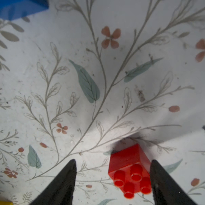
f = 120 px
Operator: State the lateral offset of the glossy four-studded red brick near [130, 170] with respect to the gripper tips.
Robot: Best guess: 1.3 cm to the right.
